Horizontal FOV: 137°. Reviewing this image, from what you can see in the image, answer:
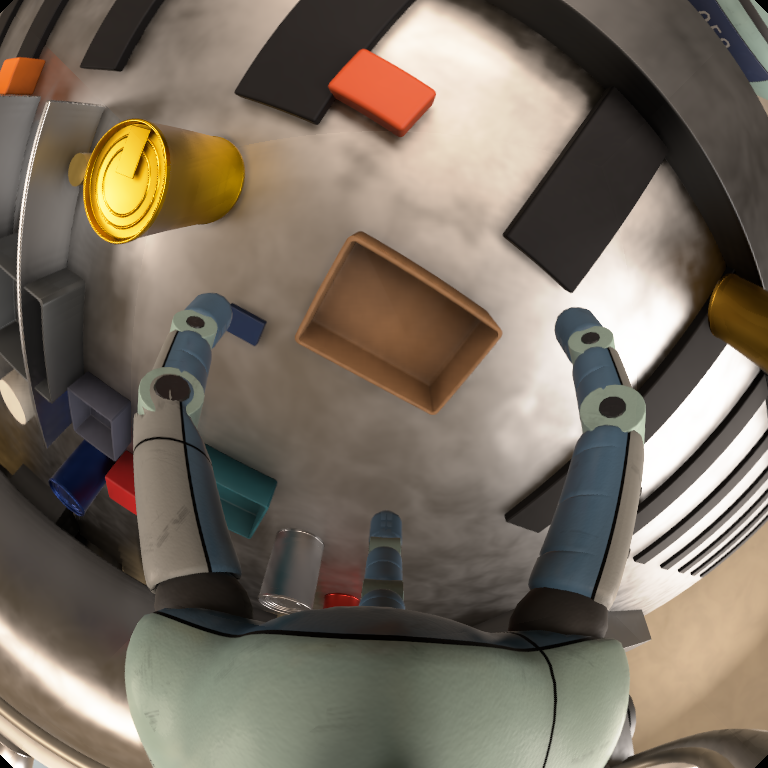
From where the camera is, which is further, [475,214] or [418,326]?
[418,326]

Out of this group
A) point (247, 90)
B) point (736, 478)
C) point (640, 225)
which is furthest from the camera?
point (736, 478)

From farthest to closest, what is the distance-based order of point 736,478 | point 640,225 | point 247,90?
point 736,478 → point 640,225 → point 247,90

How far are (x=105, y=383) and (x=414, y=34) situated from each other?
394 millimetres

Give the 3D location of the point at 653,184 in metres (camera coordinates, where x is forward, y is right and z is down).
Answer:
(0.139, 0.190, -0.141)

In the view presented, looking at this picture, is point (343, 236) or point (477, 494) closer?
point (343, 236)

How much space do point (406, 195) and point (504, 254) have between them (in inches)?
2.77

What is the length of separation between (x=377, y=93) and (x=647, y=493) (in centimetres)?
48.8

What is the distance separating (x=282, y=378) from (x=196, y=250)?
0.115 m

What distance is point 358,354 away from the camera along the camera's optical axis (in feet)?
0.676

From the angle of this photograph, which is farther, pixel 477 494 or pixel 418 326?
pixel 477 494

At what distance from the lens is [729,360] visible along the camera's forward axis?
200 mm

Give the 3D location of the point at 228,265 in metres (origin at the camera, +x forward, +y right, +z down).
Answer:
(0.190, -0.105, -0.080)

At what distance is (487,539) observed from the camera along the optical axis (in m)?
0.339

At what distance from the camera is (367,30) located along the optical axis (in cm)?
10.1

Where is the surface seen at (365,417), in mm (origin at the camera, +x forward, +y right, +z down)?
(250, -14, 26)

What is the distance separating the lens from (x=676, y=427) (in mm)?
246

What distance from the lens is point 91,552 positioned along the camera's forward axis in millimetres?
391

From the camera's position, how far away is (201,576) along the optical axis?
4.2 cm

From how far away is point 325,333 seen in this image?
0.667 feet

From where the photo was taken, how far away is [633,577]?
1.519ft

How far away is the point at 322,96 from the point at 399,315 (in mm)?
145

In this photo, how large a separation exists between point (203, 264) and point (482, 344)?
0.194 m
